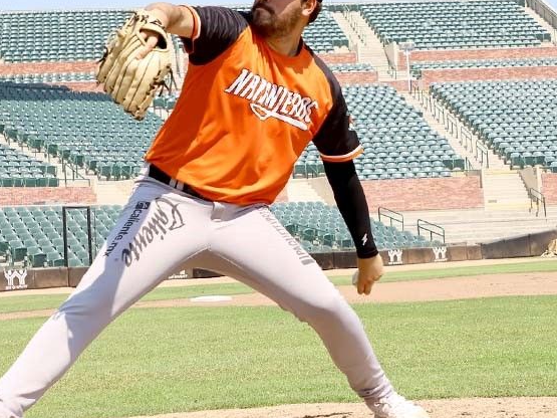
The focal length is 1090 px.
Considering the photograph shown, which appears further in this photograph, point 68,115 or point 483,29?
point 483,29

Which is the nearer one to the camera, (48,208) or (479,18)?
(48,208)

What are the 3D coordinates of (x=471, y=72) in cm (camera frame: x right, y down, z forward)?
(810, -573, 4584)

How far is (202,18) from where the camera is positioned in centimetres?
399

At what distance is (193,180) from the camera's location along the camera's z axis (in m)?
4.15

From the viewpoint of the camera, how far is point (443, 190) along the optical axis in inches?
1353

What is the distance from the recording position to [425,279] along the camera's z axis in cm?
2023

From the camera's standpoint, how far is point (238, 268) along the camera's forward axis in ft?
14.1

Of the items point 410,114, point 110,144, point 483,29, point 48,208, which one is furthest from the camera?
point 483,29

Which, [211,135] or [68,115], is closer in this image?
[211,135]

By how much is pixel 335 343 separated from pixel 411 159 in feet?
103

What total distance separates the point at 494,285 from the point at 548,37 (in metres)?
35.8

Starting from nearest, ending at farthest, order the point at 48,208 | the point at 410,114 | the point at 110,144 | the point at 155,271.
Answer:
the point at 155,271 → the point at 48,208 → the point at 110,144 → the point at 410,114

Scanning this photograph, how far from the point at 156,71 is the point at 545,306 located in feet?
33.3

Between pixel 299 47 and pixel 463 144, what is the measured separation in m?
35.2

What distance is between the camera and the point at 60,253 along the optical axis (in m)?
24.8

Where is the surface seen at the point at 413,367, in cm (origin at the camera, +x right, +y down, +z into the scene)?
(97, 113, 789)

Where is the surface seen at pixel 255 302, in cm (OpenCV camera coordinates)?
(-34, 139, 1615)

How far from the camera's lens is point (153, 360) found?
30.3 feet

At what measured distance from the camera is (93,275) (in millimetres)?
4043

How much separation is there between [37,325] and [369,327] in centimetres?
457

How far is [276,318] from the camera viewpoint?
42.6ft

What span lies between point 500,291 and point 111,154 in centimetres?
1935
